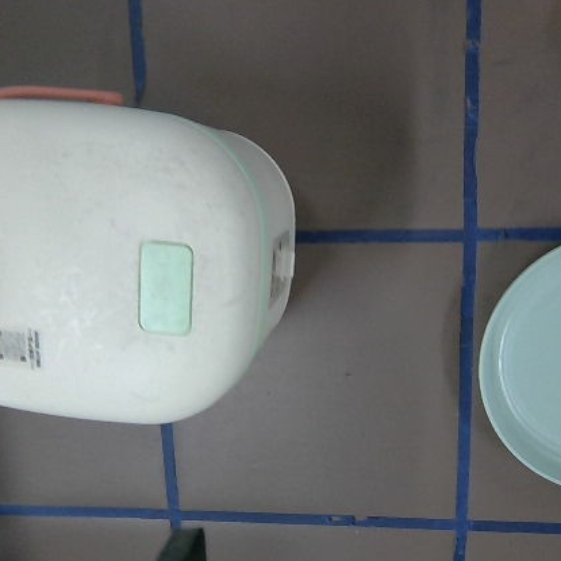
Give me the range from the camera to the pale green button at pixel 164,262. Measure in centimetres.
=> 30.1cm
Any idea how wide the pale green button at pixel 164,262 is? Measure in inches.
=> 1.0in
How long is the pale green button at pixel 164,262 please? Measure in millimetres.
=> 45mm
